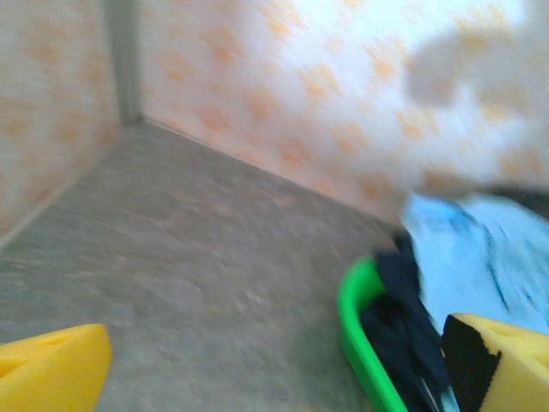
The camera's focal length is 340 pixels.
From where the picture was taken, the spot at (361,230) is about 0.52 m away.
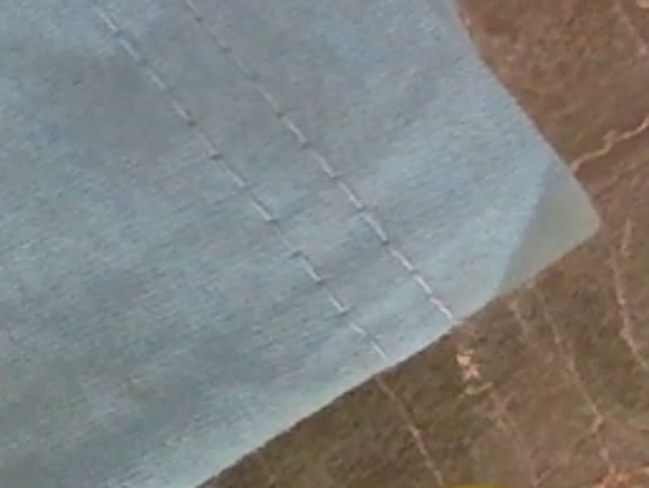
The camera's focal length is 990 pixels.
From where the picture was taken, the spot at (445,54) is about 0.09 m away.
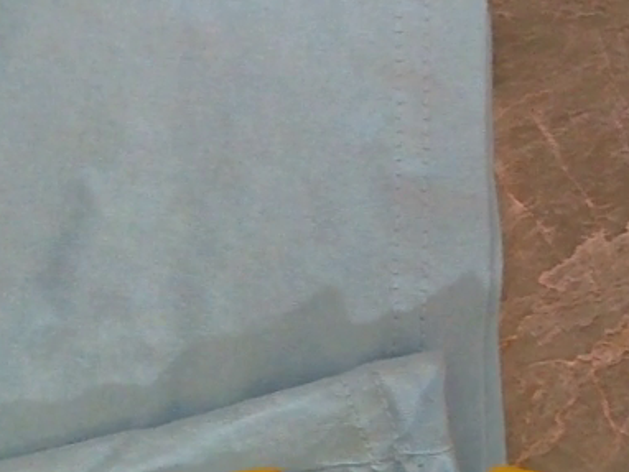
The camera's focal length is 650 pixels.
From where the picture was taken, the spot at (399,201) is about 0.15 m away.
